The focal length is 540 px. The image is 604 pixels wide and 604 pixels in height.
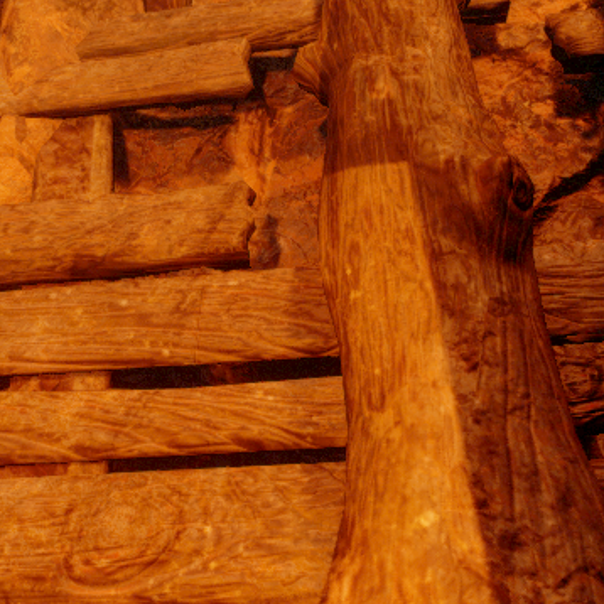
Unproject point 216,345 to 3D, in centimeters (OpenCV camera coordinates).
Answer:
(-19, 10, 116)

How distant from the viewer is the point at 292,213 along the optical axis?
1787 mm

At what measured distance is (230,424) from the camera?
1042mm

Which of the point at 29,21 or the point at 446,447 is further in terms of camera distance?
the point at 29,21

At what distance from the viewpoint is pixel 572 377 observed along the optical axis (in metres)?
1.03

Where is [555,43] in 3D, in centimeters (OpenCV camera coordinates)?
(78, -79, 182)

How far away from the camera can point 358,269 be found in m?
0.95

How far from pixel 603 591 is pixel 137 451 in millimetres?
811

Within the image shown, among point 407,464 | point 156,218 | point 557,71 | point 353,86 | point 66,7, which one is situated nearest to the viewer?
point 407,464

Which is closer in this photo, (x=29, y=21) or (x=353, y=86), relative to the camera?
(x=353, y=86)

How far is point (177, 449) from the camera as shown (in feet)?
3.38

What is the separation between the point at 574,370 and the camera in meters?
1.04

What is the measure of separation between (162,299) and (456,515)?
2.81 feet

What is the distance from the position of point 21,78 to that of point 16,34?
0.67 feet

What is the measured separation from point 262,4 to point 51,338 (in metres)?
1.45

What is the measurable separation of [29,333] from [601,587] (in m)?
1.20

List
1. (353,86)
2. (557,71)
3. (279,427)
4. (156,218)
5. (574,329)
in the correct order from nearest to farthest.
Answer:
(279,427) < (574,329) < (353,86) < (156,218) < (557,71)

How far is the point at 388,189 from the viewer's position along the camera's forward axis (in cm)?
100

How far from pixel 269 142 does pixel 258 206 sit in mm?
282

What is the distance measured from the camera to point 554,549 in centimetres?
59

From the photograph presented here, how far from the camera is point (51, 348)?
47.3 inches

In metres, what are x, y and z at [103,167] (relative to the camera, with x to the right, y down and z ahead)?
(-0.61, -0.40, 1.72)

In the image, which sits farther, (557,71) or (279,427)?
(557,71)
